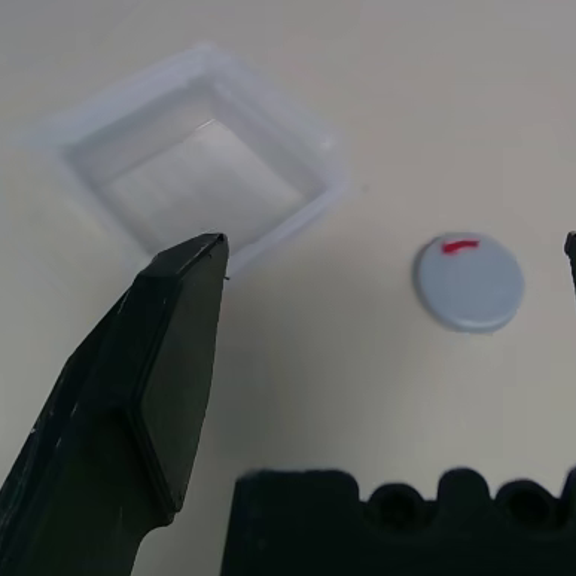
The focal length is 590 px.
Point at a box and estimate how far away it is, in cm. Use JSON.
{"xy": [188, 161], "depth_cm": 31.6}
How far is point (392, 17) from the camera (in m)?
0.397
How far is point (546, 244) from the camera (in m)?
0.297
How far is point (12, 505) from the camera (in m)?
0.065
